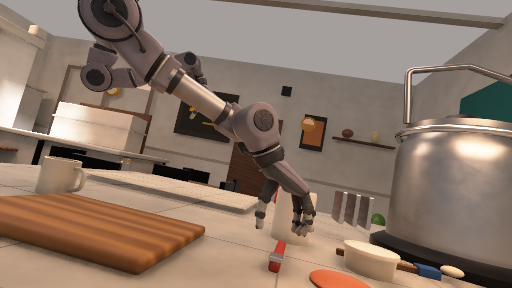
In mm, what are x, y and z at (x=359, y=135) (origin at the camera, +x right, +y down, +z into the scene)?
(2030, -167, 5042)

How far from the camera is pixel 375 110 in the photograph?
5.073 m

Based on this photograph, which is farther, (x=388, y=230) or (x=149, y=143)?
(x=149, y=143)

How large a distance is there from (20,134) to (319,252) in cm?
424.7

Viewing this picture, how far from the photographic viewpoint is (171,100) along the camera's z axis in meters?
5.663

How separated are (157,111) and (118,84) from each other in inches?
201.52

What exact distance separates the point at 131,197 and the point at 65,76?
675.8 cm

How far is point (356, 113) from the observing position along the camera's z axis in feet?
16.770

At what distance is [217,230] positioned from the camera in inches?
25.50

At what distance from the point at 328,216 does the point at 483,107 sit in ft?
8.967

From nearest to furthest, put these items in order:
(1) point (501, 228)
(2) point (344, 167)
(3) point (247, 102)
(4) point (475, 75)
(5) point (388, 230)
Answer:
(1) point (501, 228)
(5) point (388, 230)
(4) point (475, 75)
(2) point (344, 167)
(3) point (247, 102)

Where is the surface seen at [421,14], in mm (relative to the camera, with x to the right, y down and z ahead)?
(1972, -1543, 3063)

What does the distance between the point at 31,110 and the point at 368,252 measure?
7.214 metres

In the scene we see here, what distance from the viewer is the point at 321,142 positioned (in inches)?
197.90

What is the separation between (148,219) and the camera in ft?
1.733

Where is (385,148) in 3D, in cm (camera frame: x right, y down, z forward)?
(249.1, 8.7, 494.5)

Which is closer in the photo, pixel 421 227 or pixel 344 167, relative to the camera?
pixel 421 227

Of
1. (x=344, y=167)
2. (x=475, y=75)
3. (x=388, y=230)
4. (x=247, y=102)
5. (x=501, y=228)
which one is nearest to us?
(x=501, y=228)

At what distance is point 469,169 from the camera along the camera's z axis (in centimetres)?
72.9

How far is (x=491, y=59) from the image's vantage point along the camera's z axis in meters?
3.040

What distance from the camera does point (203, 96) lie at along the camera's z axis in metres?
0.509

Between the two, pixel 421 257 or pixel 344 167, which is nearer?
pixel 421 257

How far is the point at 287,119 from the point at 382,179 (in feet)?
7.041
